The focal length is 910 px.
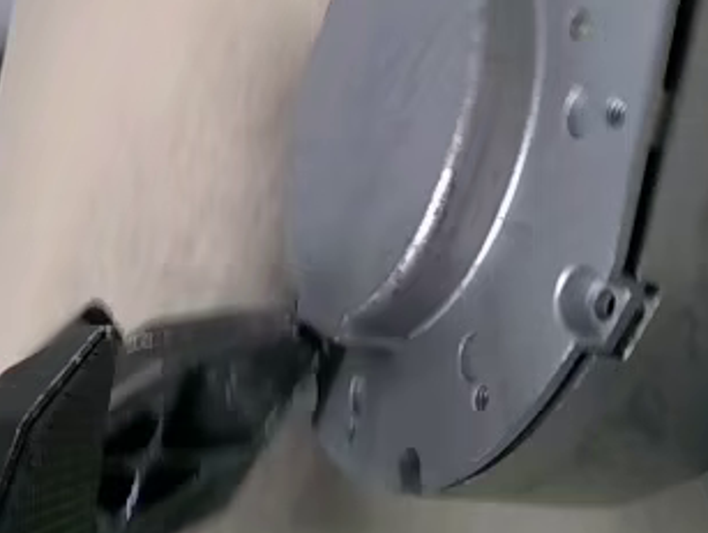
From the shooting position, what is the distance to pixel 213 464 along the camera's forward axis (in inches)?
5.62

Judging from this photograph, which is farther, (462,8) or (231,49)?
(231,49)

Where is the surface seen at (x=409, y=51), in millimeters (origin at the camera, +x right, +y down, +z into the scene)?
(6, -24, 102)

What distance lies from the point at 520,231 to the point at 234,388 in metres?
0.066

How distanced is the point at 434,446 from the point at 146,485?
66mm

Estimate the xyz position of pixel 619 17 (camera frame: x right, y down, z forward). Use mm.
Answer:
(21, -20, 73)

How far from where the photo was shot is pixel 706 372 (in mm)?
79

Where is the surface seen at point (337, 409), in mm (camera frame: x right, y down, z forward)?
(-2, 17, 114)

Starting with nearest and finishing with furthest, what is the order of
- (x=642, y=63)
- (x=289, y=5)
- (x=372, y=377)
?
(x=642, y=63) → (x=372, y=377) → (x=289, y=5)

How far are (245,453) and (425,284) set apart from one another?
62 mm

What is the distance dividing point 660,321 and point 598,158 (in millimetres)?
14

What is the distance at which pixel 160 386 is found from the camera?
137 mm

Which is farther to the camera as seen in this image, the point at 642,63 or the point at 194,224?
the point at 194,224

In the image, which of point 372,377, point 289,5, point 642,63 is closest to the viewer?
point 642,63

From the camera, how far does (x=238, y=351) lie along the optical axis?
13.6 centimetres

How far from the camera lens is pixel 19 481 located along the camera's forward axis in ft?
0.239

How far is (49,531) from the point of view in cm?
7.8

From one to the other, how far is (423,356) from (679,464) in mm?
26

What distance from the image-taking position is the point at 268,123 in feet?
0.740

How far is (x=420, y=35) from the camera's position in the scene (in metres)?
0.098

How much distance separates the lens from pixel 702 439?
0.084m

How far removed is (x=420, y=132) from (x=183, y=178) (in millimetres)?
184
